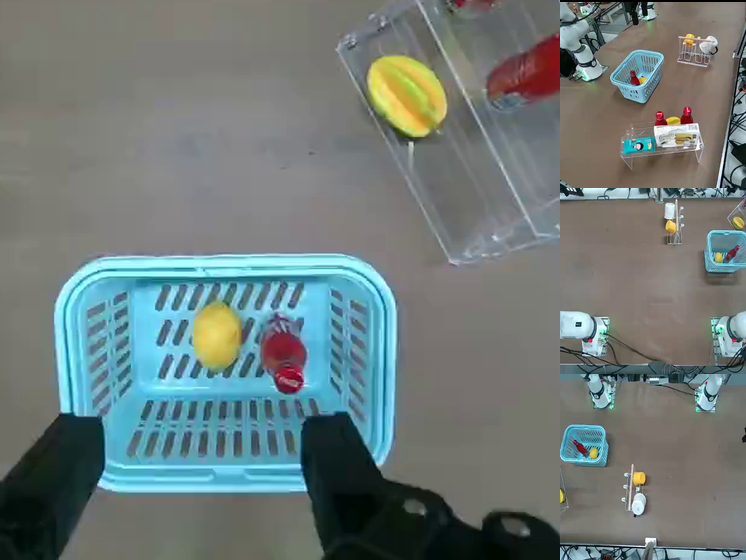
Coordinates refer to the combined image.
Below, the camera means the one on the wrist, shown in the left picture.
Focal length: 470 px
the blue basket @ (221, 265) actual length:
32.4 cm
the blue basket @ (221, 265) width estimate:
23.1 cm
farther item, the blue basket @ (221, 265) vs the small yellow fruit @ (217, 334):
the small yellow fruit
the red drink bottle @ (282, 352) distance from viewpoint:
47.3 cm
